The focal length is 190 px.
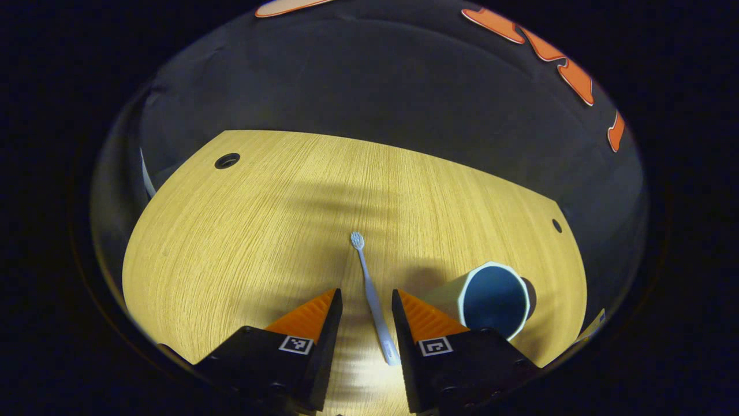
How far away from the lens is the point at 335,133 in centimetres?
38.7

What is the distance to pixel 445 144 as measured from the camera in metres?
0.37

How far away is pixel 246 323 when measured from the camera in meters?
0.13

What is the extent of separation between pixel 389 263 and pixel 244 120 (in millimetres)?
506

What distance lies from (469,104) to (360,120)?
23.5cm

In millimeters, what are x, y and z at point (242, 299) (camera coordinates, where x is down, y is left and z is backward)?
(110, 140, -146)

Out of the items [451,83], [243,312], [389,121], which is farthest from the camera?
[389,121]

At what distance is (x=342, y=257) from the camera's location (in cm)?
20.8

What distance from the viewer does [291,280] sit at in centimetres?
17.7

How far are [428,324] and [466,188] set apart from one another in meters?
0.34

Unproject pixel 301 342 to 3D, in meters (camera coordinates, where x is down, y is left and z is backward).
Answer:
(0.075, 0.034, -0.066)

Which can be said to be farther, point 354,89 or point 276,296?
point 354,89

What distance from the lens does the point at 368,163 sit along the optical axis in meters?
0.34

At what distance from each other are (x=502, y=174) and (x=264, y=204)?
1.836 ft

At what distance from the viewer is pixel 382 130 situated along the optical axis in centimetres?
36.9

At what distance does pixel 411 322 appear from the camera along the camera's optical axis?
95mm

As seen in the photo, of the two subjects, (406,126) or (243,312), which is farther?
(406,126)

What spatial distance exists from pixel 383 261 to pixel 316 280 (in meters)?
0.08

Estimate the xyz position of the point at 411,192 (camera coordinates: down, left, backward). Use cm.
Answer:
(-3.8, -7.3, -30.7)

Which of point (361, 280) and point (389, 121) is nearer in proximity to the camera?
point (361, 280)

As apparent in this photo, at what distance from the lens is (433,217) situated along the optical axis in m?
0.28

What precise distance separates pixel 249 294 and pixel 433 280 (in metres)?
0.22

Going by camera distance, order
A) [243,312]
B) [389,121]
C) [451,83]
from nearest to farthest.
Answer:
[243,312], [451,83], [389,121]
